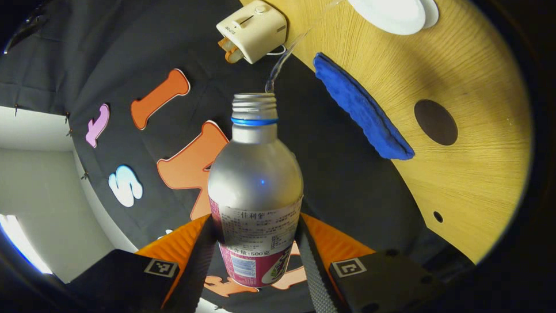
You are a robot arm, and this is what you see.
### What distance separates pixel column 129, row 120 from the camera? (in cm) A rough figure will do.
Approx. 54 cm

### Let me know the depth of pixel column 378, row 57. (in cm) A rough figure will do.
Approx. 21 cm

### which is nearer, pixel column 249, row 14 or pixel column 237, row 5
Pixel column 249, row 14

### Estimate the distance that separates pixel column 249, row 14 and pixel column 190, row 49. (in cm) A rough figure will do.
Approx. 35 cm

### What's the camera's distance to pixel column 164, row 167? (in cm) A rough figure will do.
Approx. 54 cm

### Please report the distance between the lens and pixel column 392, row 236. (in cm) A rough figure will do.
Approx. 46 cm

